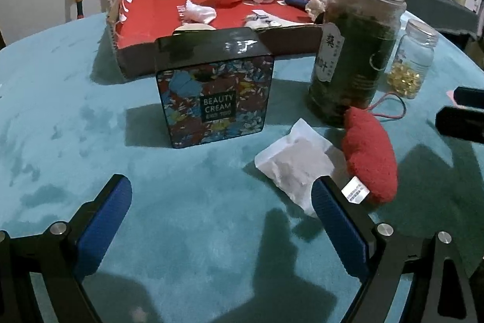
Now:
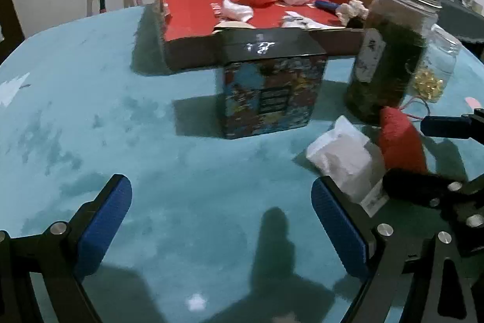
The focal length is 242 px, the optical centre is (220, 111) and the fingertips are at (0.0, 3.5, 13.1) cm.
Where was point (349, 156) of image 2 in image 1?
[306, 163]
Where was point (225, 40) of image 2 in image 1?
[163, 47]
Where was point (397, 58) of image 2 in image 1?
[359, 54]
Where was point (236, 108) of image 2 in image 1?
[178, 117]
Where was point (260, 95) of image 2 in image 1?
[201, 102]
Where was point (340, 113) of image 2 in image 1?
[299, 116]
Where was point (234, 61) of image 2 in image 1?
[166, 70]
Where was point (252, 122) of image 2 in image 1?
[198, 130]
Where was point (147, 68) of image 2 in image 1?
[105, 76]
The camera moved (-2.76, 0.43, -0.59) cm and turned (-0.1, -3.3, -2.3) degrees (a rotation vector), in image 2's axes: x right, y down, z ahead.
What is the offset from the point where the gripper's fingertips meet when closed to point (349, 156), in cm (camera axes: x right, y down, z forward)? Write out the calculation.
In image 1: (306, 163)
Lens distortion: too large to triangulate
Depth by eye ≈ 14.6 cm
Right of the camera ≈ 8.9 cm
Down from the camera ≈ 3.1 cm
Offset = (right, down, depth) - fingertips = (8.9, 3.1, 14.6) - (0.0, 3.5, 13.1) = (8.9, -0.4, 1.5) cm
If I closed now, would that point be between the fingertips? no
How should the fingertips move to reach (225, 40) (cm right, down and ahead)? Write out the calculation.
In image 1: (163, 47)
Lens distortion: small
With the camera's turn undone = (163, 47) rotated by (0.1, 3.3, 2.3) degrees = (180, 45)
Parallax in x = 180 - 225 = -45 px
Pixels from centre = 180 - 220 = -40 px
Depth = (focal length × move right - pixels from centre × move ahead) / parallax = (242 × (-2.76) - (-40) × (-0.59)) / (-45) = (-667.92 - 23.6) / (-45) = -691.52 / (-45) = 15.4 cm
Right of the camera = (x - centre x) × depth / focal length = (225 - 220) × 15.4 / 242 = 0.3 cm
Down from the camera = (y - centre y) × depth / focal length = (40 - 111) × 15.4 / 242 = -4.5 cm
Offset = (right, down, depth) - fingertips = (0.3, -4.5, 15.4) - (0.0, 3.5, 13.1) = (0.3, -8.0, 2.3) cm
If I closed now, would that point be between the fingertips? no
